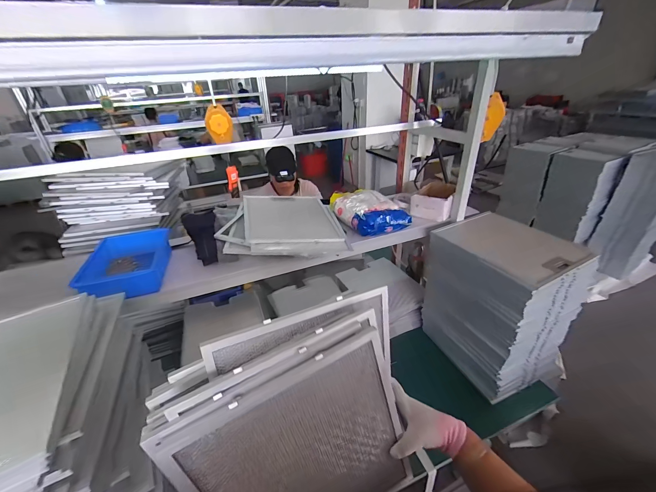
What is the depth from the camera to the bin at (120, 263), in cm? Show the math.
Opposite edges: (70, 281), (167, 265)
Actual size parallel to the image plane ≈ 26.5 cm
Size in pixels = sqrt((167 - 70)^2 + (281 - 265)^2) = 98 px
Focal length ≈ 290 px
Distance = focal length * actual size / size in pixels = 290 * 26.5 / 98 = 78.4 cm
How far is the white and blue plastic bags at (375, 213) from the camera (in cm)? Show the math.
Opposite edges: (334, 213), (409, 214)
Actual size parallel to the image plane ≈ 25.8 cm
Size in pixels = sqrt((409 - 334)^2 + (214 - 213)^2) = 75 px
Distance = focal length * actual size / size in pixels = 290 * 25.8 / 75 = 99.8 cm
